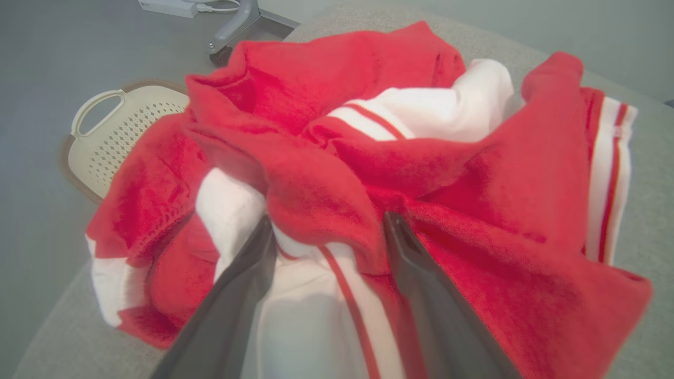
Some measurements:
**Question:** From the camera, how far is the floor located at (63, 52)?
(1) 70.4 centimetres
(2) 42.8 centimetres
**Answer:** (1)

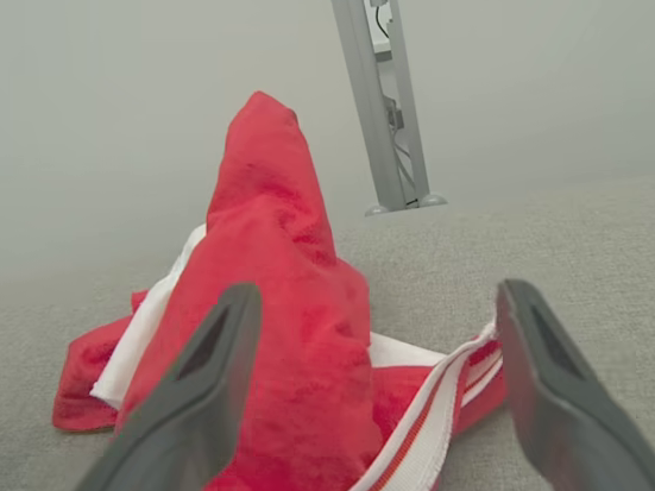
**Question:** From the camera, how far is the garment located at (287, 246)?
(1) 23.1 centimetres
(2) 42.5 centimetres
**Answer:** (1)

